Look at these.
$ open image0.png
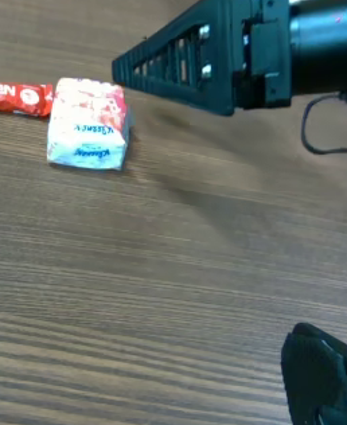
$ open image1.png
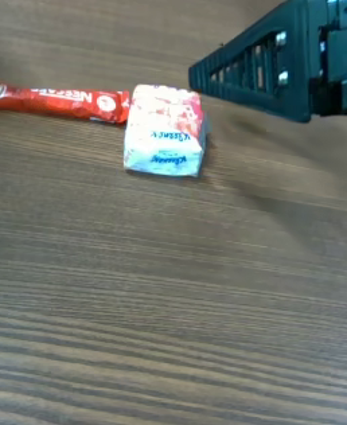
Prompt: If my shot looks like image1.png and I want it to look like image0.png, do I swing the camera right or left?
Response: right

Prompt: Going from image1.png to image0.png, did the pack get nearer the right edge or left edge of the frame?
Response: left edge

